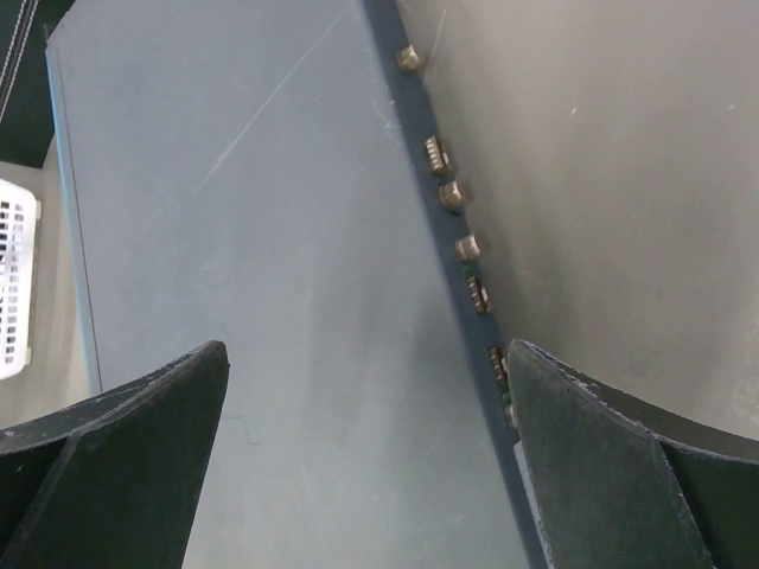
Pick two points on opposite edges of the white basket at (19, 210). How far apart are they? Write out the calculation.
Real size ≈ 18.7 cm
Opposite edges: (19, 187), (19, 371)
Size in the image = 371 - 187 = 184 px
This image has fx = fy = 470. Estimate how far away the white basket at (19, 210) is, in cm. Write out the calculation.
Depth = focal length * real size / size in the image = 470 * 18.7 / 184 = 47.8 cm
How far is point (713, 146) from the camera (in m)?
0.159
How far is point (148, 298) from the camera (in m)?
0.284
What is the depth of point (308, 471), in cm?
20.5
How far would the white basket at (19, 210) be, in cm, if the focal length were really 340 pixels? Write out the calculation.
Depth = focal length * real size / size in the image = 340 * 18.7 / 184 = 34.6 cm
